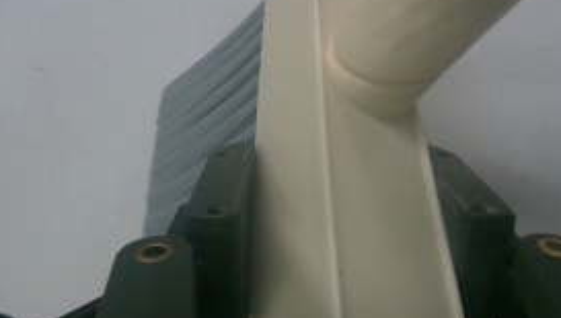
Question: Ranking pixel x=122, y=117 and pixel x=510, y=101 by distance from the camera, which comes out farther?
Answer: Pixel x=122, y=117

Question: Less than 220 mm between the lens and pixel x=527, y=58? Return a boolean.
Answer: True

Question: Give me the range from the camera to pixel x=89, y=247.
Answer: Approximately 160 mm

Question: What distance is pixel x=498, y=187 from the camera at?
Answer: Approximately 107 mm

Question: Pixel x=7, y=210 — depth?
Answer: Approximately 194 mm

Question: Give the depth of pixel x=185, y=62 relative to the camera.
Answer: Approximately 194 mm

